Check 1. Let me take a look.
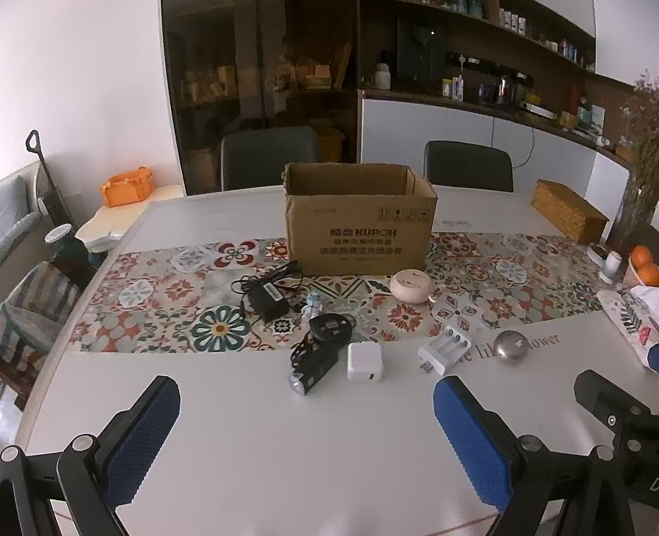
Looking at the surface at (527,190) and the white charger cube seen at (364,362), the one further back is the surface at (527,190).
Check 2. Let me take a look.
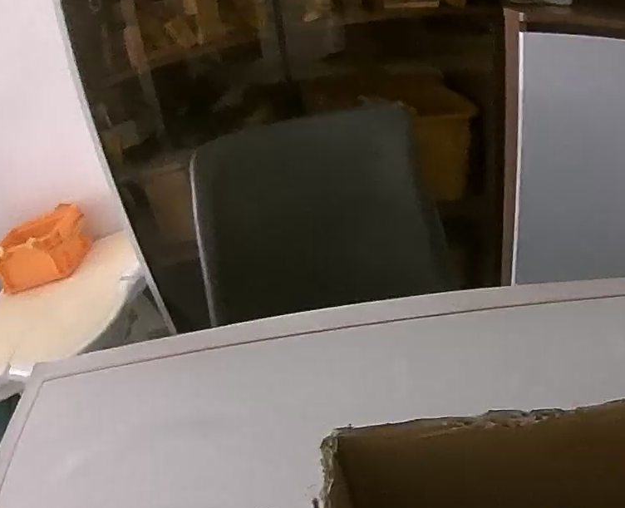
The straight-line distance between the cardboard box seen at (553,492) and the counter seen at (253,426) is 0.28 m.
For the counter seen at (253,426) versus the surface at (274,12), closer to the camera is the counter seen at (253,426).
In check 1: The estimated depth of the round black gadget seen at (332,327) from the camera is 0.40 m.
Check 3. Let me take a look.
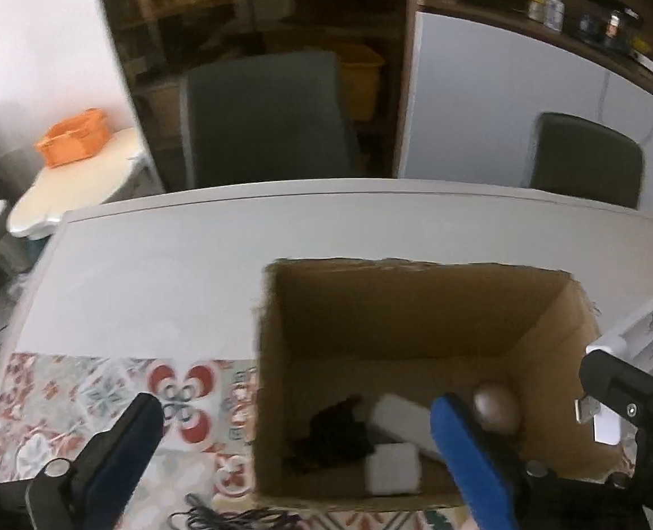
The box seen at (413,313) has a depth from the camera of 0.26 m.
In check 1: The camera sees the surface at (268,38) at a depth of 1.08 m.
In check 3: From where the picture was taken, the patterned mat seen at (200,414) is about 0.30 m away.
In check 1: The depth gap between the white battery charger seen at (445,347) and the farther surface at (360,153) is 0.90 m.
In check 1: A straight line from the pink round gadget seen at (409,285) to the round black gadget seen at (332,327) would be 0.14 m long.
